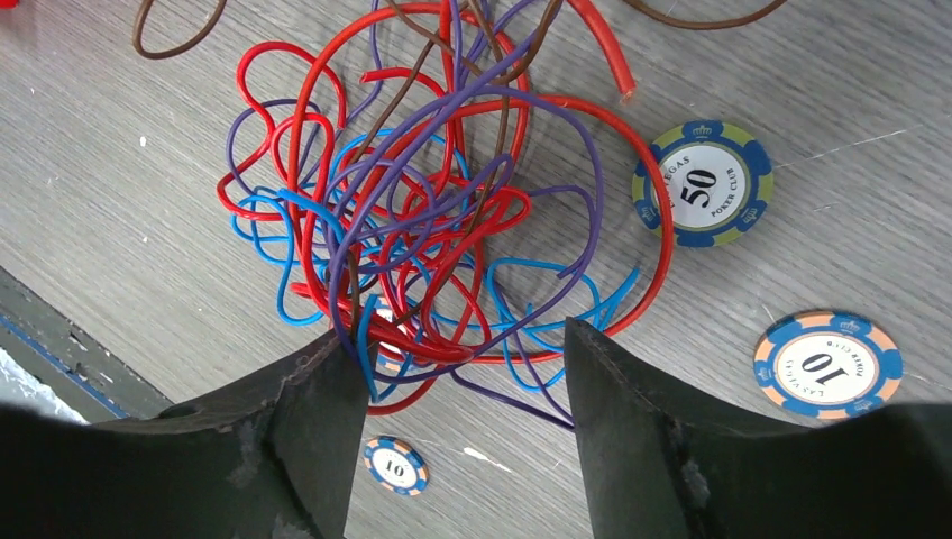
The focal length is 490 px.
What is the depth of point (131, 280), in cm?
30.1
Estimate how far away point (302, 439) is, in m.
0.09
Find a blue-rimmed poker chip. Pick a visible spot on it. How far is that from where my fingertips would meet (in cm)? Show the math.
Where the fingertips would meet: at (468, 326), depth ≈ 14.9 cm
Blue-rimmed poker chip: at (394, 463), depth ≈ 26.8 cm
Ahead = object depth - fingertip depth = 26.8 - 14.9 = 11.9 cm
Right of the fingertips ≈ -4.4 cm
Down from the fingertips ≈ 8.9 cm
Straight-line distance = sqrt(ahead^2 + right^2 + down^2) = sqrt(11.9^2 + (-4.4)^2 + 8.9^2) = 15.5 cm
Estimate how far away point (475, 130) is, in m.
0.17
